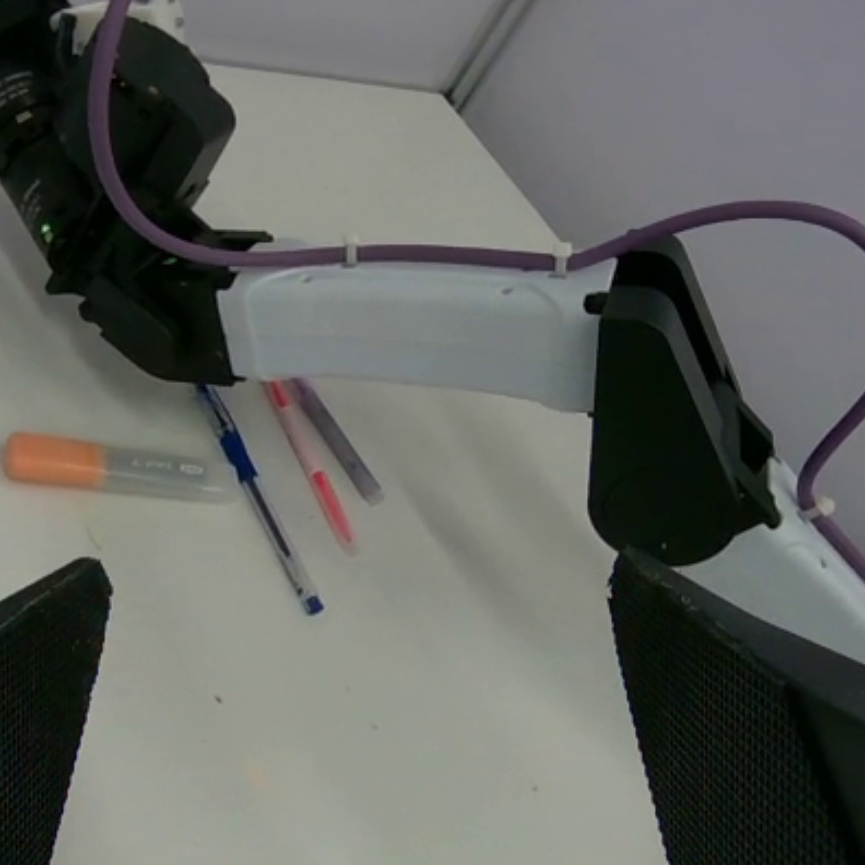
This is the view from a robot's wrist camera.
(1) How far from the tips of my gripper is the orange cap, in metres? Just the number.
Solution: 0.302
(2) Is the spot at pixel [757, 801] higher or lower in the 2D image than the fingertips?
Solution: Lower.
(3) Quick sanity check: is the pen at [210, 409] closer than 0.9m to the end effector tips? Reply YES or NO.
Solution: YES.
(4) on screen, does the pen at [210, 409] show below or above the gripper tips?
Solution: Above.
